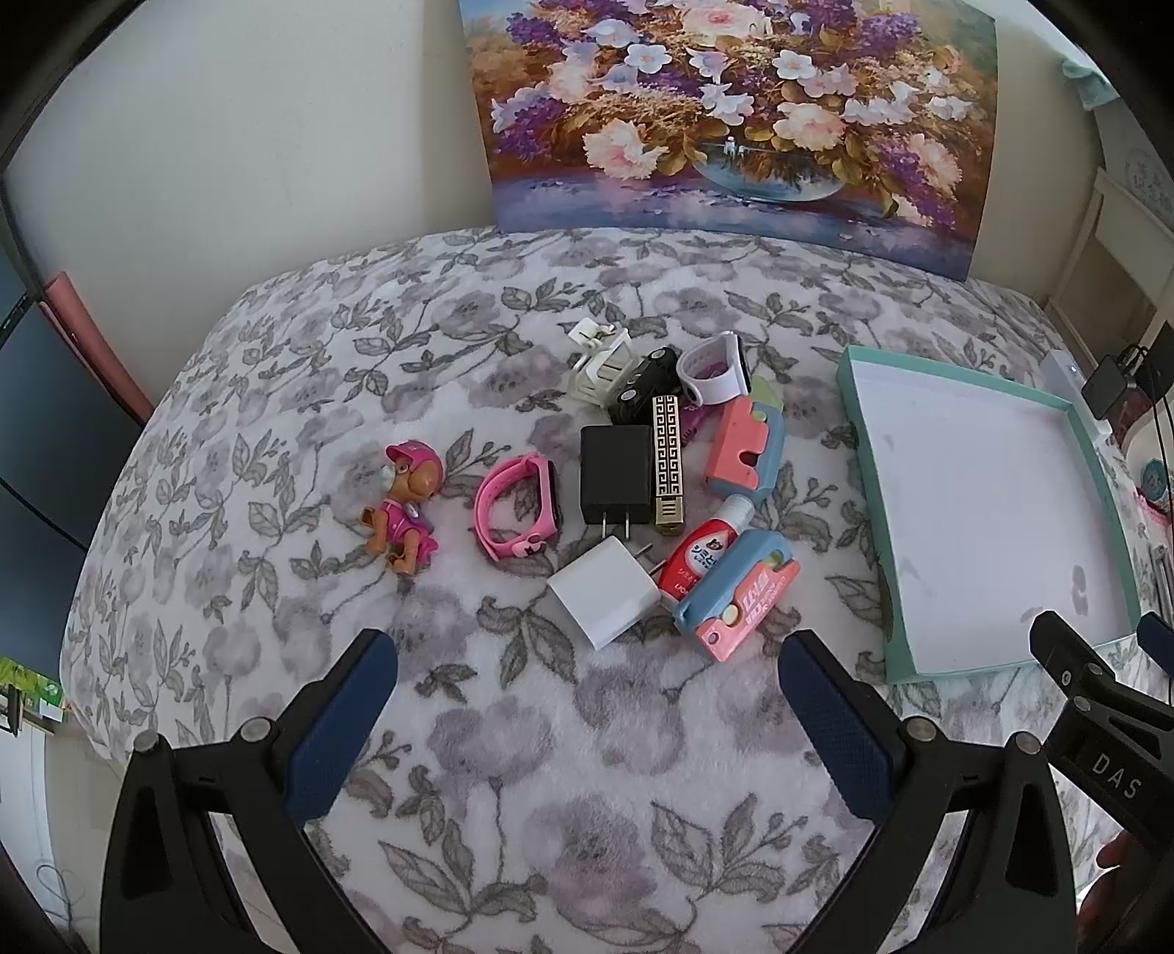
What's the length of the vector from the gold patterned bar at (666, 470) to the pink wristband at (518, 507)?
9.2 cm.
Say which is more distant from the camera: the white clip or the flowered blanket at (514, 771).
The white clip.
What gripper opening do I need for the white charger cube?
4.3 cm.
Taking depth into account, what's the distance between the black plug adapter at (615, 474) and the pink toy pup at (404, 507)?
12.5 cm.
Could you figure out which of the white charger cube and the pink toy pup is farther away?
The pink toy pup.
